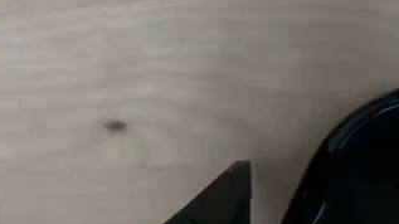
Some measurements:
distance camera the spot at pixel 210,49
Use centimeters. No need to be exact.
11 cm
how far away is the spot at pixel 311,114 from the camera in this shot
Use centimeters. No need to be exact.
10 cm
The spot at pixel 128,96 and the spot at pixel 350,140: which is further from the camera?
The spot at pixel 128,96
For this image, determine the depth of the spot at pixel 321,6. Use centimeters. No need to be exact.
10 cm
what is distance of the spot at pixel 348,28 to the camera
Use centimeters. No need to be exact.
10 cm
